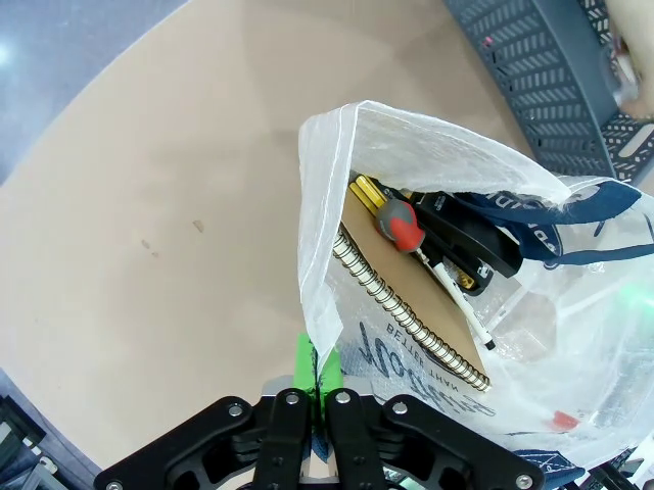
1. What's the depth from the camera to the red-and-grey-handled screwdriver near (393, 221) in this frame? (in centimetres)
About 28.0 centimetres
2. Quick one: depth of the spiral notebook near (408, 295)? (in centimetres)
About 23.8 centimetres
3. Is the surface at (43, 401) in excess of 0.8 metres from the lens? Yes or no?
No
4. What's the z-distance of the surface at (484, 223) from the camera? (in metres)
About 0.281 metres
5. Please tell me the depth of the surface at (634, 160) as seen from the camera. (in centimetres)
About 25.3 centimetres
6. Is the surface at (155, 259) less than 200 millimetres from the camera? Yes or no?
No
